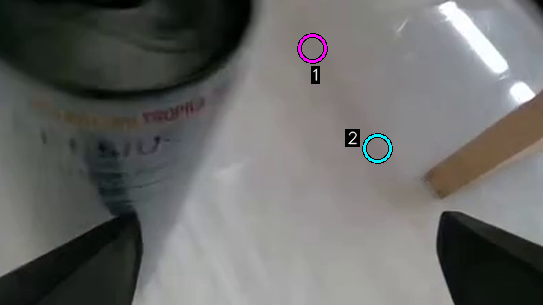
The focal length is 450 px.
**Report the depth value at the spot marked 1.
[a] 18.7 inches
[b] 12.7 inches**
[b] 12.7 inches

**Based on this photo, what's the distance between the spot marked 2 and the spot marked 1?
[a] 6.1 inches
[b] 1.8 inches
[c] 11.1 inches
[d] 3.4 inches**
[d] 3.4 inches

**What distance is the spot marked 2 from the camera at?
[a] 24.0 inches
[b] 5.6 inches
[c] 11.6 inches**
[c] 11.6 inches

